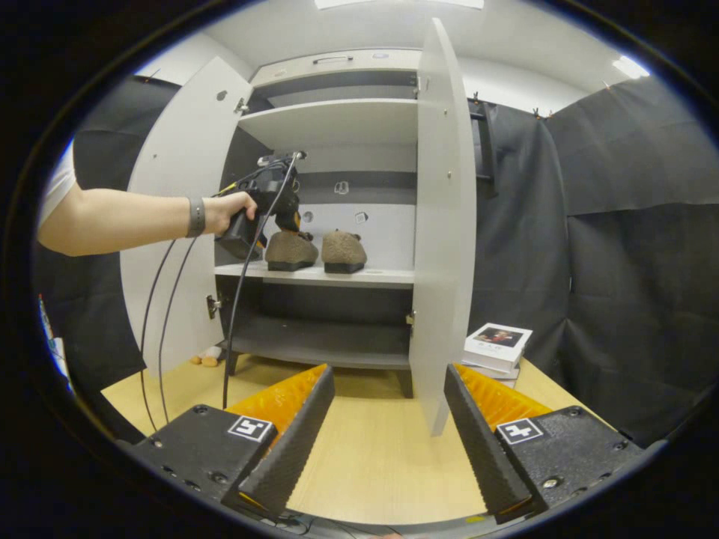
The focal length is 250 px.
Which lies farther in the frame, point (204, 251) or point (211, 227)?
point (204, 251)

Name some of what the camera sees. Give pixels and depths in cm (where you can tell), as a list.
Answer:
- shoe cabinet [329,120]: 51.3 cm
- pale wood floor [374,457]

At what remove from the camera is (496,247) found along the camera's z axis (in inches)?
35.70

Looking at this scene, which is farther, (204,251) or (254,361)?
(254,361)

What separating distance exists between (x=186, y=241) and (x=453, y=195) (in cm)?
48.7

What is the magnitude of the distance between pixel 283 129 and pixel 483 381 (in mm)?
749

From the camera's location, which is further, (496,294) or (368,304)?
(496,294)

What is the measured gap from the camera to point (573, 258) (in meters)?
0.777

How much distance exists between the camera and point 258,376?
53.3cm

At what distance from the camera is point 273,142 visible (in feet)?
2.089

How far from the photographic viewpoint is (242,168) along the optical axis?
1.842 feet

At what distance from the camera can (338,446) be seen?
302 millimetres

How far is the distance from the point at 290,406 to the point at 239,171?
667 mm

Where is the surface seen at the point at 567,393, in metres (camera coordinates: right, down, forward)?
(0.495, 0.349, 0.336)

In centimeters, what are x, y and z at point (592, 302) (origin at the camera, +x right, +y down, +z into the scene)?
(102.5, 16.5, 67.5)

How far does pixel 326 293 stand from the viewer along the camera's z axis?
2.352 ft

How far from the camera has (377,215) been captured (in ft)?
2.333

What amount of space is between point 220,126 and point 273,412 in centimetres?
63.6
